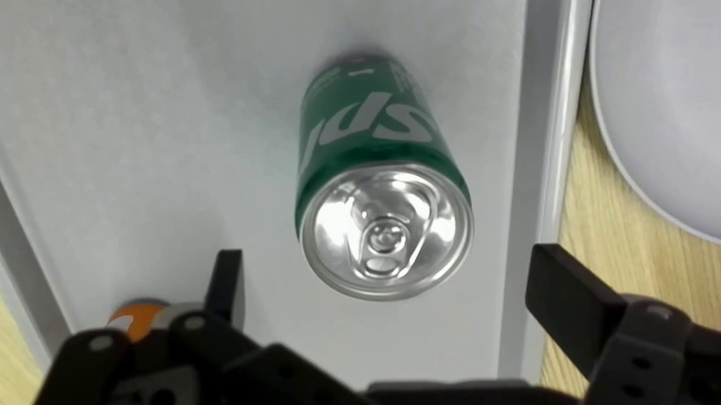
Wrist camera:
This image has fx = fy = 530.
Prompt: Looking at the green can, how wide is it (centimetres)?
Response: 5.4 cm

Prompt: What is the depth value of the tray (centimetres)?
Response: 26.7 cm

Prompt: Please compare the green can and the plate and say which is nearer to the camera.
Response: the green can

